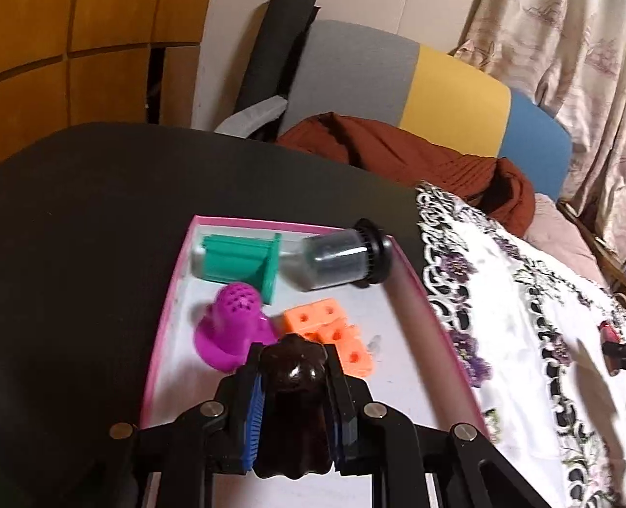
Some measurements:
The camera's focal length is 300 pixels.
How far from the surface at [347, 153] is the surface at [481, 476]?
75.9 centimeters
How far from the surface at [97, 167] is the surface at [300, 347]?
40.0 centimeters
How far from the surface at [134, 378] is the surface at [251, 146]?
40.6 centimeters
